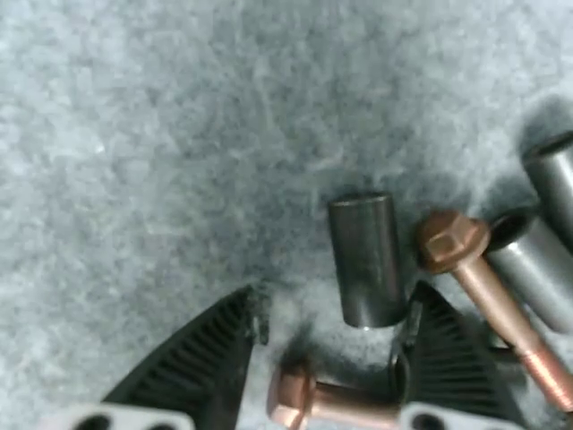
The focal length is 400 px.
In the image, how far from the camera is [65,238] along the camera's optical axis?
10.6cm

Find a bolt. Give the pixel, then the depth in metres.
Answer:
(321,402), 0.107 metres

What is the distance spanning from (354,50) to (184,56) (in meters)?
0.042

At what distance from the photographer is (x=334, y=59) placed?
9.9cm

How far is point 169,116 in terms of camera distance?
101 millimetres

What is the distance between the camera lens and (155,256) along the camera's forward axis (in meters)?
0.107

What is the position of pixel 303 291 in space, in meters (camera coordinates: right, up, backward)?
(0.002, -0.021, -0.111)

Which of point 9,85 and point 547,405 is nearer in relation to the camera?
point 9,85

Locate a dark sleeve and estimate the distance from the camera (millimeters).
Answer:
(364, 261), 98 millimeters

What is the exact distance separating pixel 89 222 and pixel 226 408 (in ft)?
0.190

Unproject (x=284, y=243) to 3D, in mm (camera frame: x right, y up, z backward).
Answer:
(-3, -8, -108)

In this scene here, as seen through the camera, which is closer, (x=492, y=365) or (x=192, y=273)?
(x=492, y=365)

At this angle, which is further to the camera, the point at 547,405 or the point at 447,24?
the point at 547,405

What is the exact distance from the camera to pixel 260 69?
100 mm

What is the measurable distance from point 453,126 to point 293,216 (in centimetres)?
4.7

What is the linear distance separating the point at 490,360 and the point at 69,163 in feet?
0.363

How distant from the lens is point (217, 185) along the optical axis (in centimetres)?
10.5

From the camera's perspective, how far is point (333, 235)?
0.102 m

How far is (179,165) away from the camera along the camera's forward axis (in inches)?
4.08
